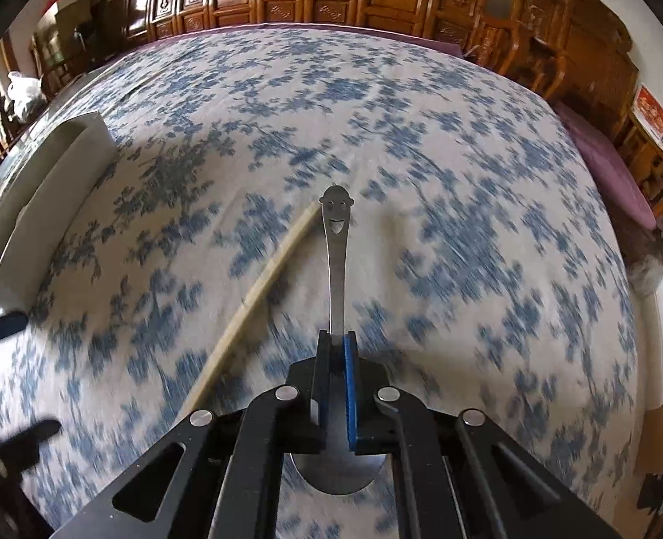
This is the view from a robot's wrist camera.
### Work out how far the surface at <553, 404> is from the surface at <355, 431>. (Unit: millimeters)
148 mm or so.

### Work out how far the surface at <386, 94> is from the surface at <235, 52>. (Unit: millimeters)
272 mm or so.

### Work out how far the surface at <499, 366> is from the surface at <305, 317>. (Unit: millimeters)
113 mm or so.

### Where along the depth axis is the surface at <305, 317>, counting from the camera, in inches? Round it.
5 in.

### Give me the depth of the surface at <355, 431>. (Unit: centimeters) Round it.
7 cm.

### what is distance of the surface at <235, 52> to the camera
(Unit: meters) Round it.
Roughly 0.31 m from the viewpoint.

